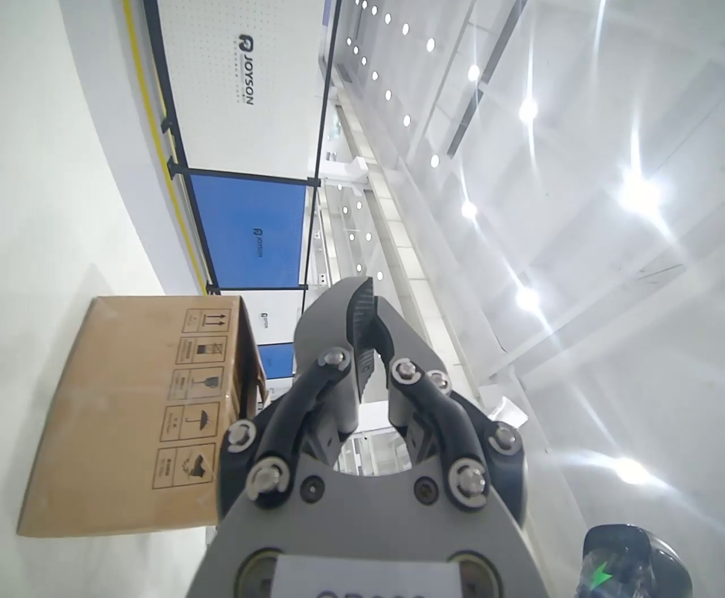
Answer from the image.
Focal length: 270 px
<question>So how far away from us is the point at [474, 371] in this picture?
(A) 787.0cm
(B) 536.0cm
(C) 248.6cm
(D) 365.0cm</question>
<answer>(B)</answer>
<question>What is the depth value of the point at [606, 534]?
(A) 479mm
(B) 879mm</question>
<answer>(A)</answer>
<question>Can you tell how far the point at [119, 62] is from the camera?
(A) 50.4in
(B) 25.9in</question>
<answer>(A)</answer>
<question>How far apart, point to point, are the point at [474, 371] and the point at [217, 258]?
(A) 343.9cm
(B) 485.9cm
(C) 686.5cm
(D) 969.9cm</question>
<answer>(B)</answer>
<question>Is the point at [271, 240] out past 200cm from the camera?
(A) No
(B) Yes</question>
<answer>(B)</answer>
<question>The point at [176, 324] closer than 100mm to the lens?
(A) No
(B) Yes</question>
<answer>(A)</answer>
